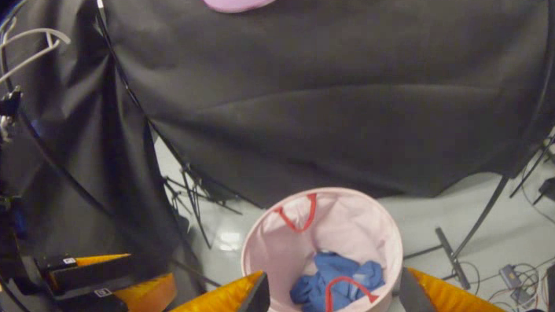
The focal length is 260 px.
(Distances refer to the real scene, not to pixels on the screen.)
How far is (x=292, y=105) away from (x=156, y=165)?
1.948 feet

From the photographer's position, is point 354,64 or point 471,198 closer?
point 354,64

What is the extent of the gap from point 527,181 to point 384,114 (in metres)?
0.964

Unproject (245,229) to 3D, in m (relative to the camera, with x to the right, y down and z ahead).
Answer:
(-0.166, 0.399, 1.171)

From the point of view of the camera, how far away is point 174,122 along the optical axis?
808 mm

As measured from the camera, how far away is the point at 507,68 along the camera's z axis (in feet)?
1.429

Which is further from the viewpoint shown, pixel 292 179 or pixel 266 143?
pixel 292 179

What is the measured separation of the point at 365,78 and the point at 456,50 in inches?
10.52

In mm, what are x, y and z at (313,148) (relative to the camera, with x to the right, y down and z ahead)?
(115, -26, 812)

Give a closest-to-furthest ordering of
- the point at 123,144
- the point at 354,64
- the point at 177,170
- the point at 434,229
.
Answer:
the point at 354,64 → the point at 123,144 → the point at 434,229 → the point at 177,170

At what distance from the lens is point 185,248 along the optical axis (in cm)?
103.0

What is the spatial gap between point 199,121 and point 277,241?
1.578 ft

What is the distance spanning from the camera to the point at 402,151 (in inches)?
29.99

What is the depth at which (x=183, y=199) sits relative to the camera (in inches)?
44.67

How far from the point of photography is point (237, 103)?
72.6 centimetres

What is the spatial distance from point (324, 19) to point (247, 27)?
192 millimetres

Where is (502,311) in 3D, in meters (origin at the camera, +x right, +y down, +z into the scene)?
(0.095, 0.078, 0.055)

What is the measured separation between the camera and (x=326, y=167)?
0.881 m

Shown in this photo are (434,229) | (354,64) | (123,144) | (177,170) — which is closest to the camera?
(354,64)

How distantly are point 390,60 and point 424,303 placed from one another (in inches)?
24.64

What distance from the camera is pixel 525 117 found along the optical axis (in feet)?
1.718

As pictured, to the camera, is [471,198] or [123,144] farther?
[471,198]

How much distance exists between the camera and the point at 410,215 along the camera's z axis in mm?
923
